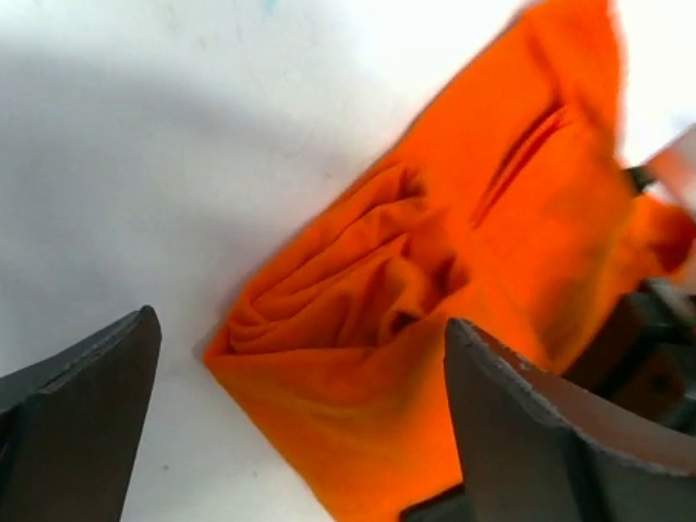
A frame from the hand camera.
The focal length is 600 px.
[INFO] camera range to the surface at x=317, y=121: 18.1 cm
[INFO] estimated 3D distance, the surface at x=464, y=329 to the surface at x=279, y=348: 6.7 cm
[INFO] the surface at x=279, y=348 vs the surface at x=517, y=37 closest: the surface at x=279, y=348
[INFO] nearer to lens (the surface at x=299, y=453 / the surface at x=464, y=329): the surface at x=464, y=329
